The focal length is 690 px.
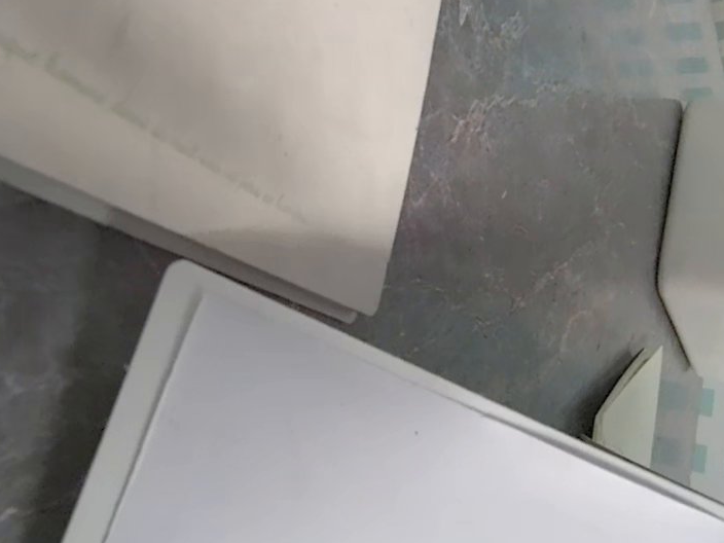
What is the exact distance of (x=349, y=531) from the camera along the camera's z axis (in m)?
0.15

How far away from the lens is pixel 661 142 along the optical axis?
46.2 cm

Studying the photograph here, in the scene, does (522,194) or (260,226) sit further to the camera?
(522,194)

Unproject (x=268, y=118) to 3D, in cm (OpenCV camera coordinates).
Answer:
(-1.8, -2.7, 13.1)

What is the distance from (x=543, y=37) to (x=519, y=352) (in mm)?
111

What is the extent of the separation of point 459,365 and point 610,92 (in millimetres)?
191

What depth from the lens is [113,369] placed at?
110 millimetres

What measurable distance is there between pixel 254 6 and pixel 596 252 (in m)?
0.27

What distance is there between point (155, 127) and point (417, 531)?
0.11 meters

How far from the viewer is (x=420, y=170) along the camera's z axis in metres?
0.19

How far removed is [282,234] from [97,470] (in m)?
0.06

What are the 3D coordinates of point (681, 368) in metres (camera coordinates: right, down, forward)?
(0.269, 0.078, 0.616)

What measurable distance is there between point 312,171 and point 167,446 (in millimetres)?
60

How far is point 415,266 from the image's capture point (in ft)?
0.64

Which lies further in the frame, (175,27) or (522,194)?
(522,194)

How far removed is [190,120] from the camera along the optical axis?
0.372ft

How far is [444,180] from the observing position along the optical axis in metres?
0.21

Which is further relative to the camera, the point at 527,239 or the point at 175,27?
the point at 527,239

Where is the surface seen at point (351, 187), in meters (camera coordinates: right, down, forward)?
(-0.003, -0.018, 0.157)

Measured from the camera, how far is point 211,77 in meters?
0.12

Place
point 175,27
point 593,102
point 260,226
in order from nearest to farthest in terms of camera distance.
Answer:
point 175,27 < point 260,226 < point 593,102

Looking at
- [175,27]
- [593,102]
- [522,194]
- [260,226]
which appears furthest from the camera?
[593,102]

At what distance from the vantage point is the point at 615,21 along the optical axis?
345 millimetres
